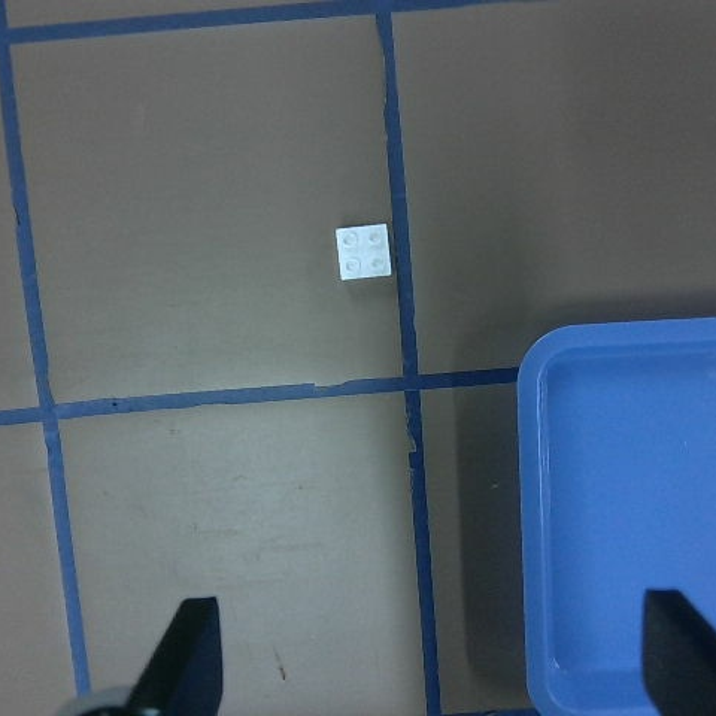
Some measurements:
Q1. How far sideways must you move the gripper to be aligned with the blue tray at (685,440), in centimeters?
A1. 19.2 cm right

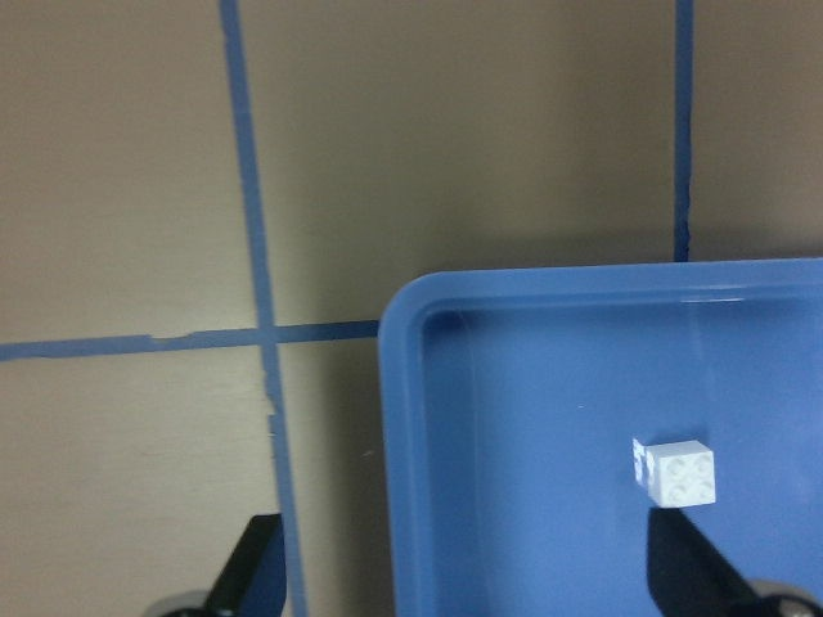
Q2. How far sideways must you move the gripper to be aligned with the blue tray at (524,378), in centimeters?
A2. 5.0 cm right

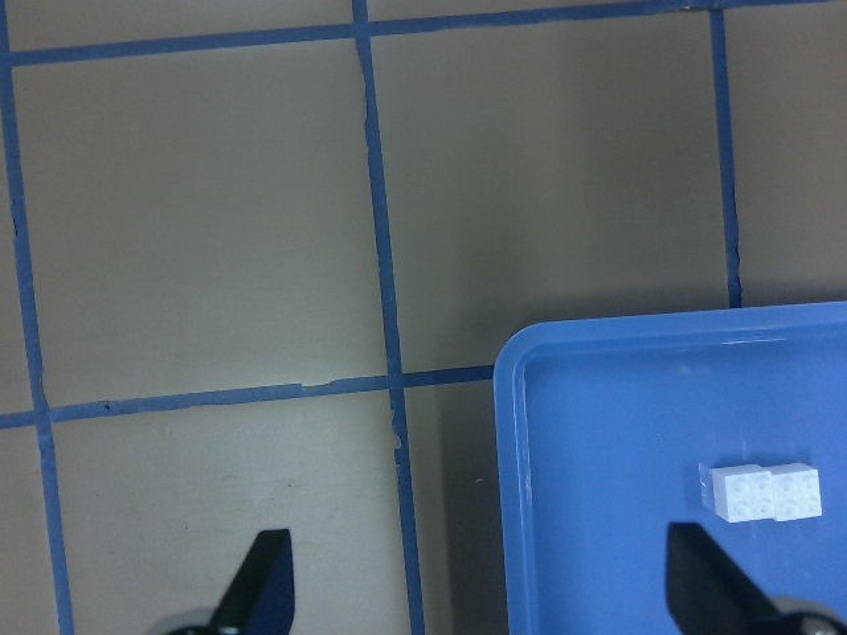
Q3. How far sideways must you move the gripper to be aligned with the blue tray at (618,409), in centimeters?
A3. 11.8 cm right

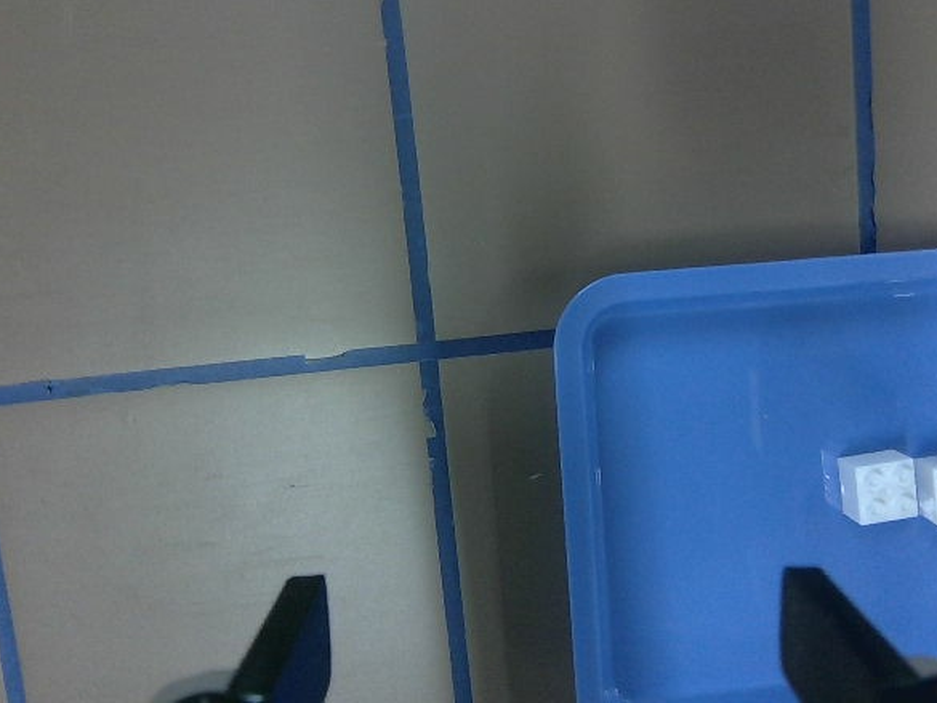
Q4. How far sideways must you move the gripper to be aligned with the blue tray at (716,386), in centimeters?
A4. 10.7 cm right

